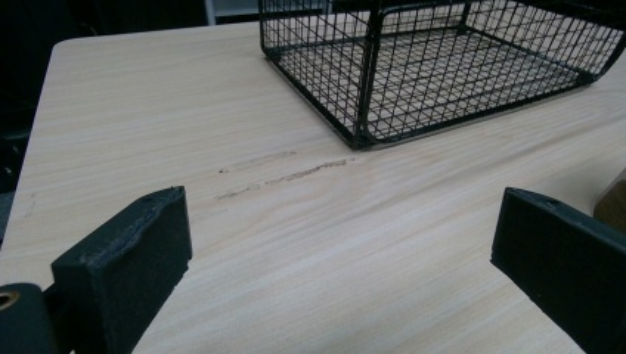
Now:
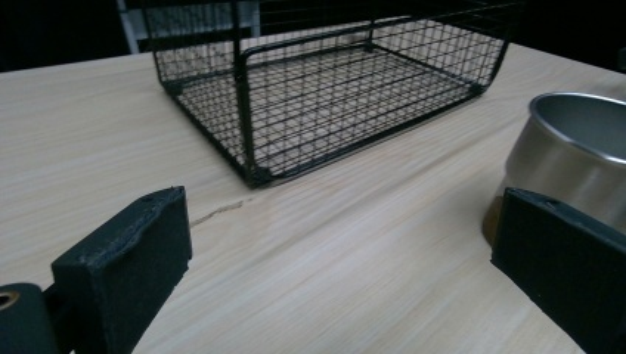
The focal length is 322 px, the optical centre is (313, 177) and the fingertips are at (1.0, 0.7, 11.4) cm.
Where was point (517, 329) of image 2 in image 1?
out of view
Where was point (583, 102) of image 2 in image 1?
out of view
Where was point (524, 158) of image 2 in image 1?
out of view
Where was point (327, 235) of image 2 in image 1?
[429, 199]
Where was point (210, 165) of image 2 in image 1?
[313, 126]
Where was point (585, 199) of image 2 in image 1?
out of view
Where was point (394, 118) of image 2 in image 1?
[494, 99]
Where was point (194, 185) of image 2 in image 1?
[299, 140]
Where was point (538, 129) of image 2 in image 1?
out of view
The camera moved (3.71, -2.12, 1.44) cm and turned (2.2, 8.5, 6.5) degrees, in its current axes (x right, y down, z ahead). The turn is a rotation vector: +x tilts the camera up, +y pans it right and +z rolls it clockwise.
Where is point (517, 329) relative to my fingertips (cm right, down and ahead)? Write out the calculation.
Same point in image 1: out of view, so can't triangulate
Estimated depth ≈ 16.0 cm
Right of the camera ≈ 10.3 cm
Down from the camera ≈ 7.7 cm
From the fingertips = (right, down, depth) - fingertips = (10.3, 7.7, 16.0) - (1.0, 0.7, 11.4) = (9.3, 7.0, 4.6) cm
Between the fingers? no
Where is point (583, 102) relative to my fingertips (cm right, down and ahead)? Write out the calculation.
Same point in image 1: out of view, so can't triangulate
Estimated depth ≈ 18.8 cm
Right of the camera ≈ 16.0 cm
Down from the camera ≈ -4.4 cm
From the fingertips = (right, down, depth) - fingertips = (16.0, -4.4, 18.8) - (1.0, 0.7, 11.4) = (15.0, -5.1, 7.4) cm
Between the fingers? no
